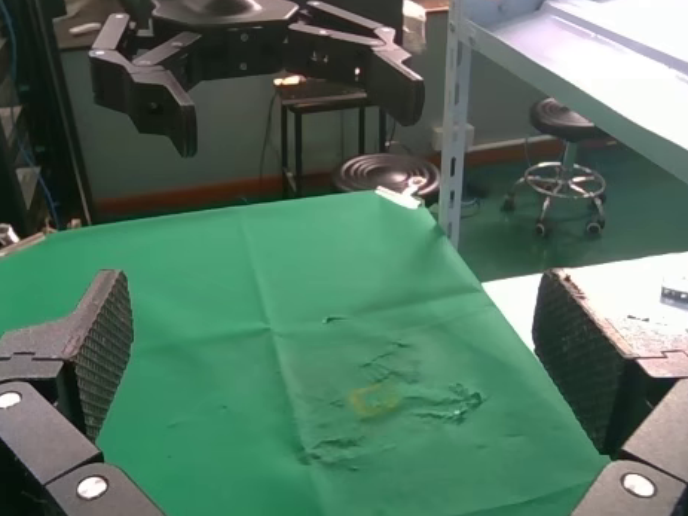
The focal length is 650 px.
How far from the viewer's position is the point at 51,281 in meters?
0.769

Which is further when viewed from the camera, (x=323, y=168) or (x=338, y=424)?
(x=323, y=168)

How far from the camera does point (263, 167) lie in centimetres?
252.0

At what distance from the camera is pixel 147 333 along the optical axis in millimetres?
687

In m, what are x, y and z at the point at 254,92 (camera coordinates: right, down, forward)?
(-0.331, -0.605, 2.354)

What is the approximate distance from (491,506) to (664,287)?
0.524 metres

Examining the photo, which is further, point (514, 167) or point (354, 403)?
point (514, 167)

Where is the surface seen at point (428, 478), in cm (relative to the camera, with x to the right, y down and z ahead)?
(6.8, 18.0, 53.7)

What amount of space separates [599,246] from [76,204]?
1.816m

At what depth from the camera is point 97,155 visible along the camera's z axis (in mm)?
2330

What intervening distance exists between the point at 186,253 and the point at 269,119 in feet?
5.534

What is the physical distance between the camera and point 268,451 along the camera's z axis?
0.557m

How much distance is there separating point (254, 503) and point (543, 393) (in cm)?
28.3

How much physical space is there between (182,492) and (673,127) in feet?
1.504

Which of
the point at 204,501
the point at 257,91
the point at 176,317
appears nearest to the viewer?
the point at 204,501

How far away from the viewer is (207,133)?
239.3cm

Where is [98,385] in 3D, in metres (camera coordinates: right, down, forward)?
(-0.048, 0.025, 0.123)

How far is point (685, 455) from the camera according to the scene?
3.48 inches

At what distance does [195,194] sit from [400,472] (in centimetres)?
210.9

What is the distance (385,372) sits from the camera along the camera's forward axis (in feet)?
2.094

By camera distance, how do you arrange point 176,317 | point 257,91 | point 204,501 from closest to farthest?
point 204,501
point 176,317
point 257,91

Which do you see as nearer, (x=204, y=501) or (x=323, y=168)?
(x=204, y=501)

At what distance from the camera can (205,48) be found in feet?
1.090
